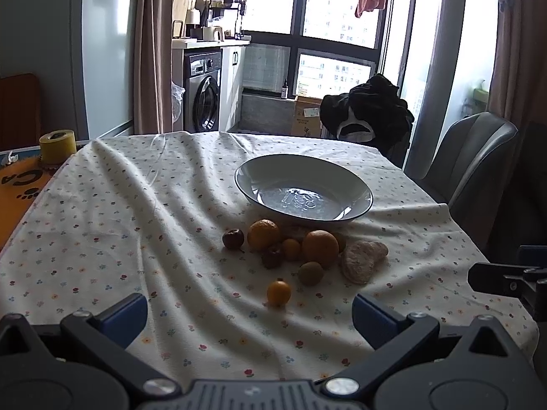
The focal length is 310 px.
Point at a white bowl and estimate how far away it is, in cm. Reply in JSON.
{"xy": [299, 186], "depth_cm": 51.0}
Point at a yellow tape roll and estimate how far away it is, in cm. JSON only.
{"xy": [57, 145], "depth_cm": 52.9}
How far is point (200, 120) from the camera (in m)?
2.022
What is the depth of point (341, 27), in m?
2.418
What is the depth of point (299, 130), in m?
2.652
